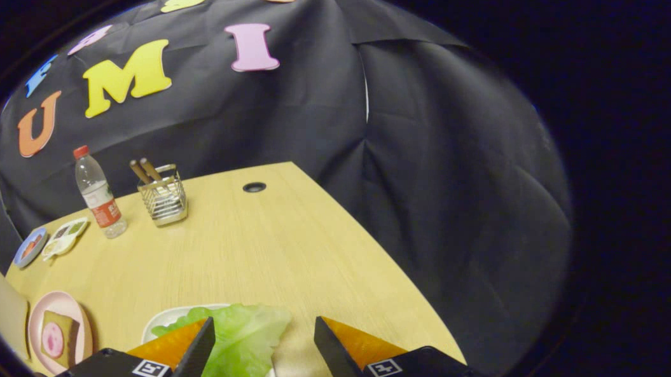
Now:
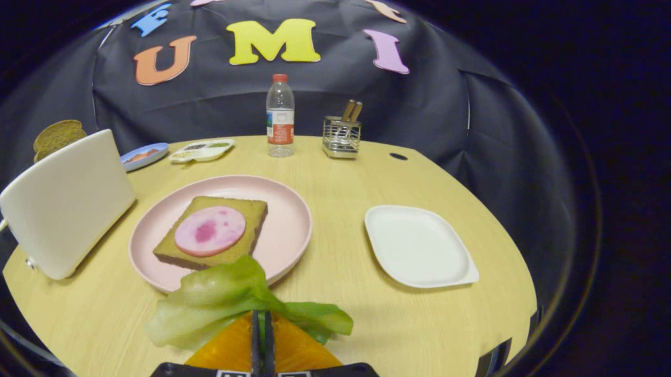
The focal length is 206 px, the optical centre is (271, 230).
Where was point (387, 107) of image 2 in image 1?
[253, 119]
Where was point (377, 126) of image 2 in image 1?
[246, 145]
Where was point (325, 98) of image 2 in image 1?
[178, 130]
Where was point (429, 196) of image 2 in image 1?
[256, 259]
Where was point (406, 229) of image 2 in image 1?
hidden
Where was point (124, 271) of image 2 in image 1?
out of view
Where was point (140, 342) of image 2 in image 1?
out of view
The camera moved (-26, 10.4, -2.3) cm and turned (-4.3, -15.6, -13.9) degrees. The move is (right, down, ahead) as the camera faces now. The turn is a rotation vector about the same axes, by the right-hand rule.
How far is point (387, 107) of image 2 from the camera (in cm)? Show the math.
In image 1: (253, 119)
Lens distortion: too large to triangulate
Depth by eye: about 58.2 cm
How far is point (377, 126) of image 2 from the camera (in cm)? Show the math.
In image 1: (246, 145)
Lens distortion: too large to triangulate
Depth by eye: about 65.8 cm
